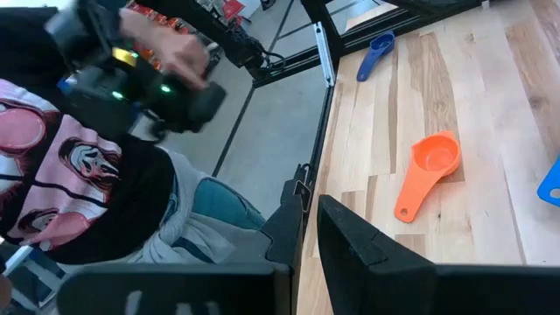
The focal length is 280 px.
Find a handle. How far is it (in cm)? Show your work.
Pixel: (421, 179)
Endpoints: (407, 223), (426, 171)
Span in pixels = sqrt((426 - 407)^2 + (223 - 171)^2) = 55 px
Actual span ≈ 7.5 cm
Depth = focal length * actual span / span in pixels = 280 * 7.5 / 55 = 38.2 cm
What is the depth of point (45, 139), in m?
0.411
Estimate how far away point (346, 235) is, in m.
0.072
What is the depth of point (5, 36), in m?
0.401
